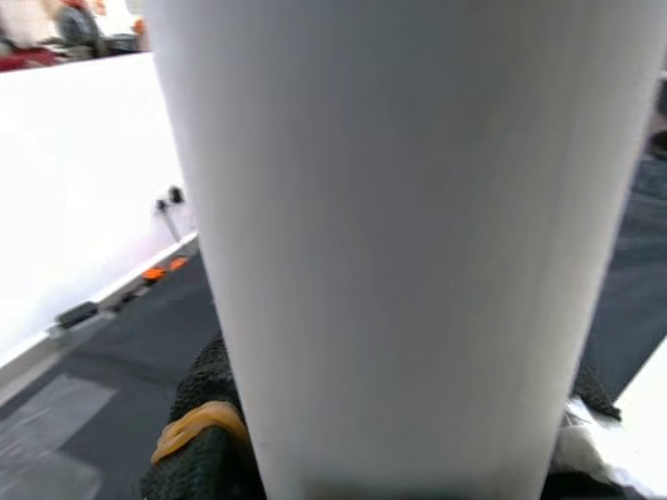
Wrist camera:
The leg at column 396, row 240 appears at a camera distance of 4.6 cm.
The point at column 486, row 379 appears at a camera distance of 5.5 cm.
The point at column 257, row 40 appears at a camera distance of 3.8 cm.
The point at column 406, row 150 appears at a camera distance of 4.2 cm.
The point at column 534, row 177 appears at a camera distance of 4.4 cm.
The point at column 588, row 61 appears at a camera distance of 4.0 cm.
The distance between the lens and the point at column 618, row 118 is 4.3 cm.
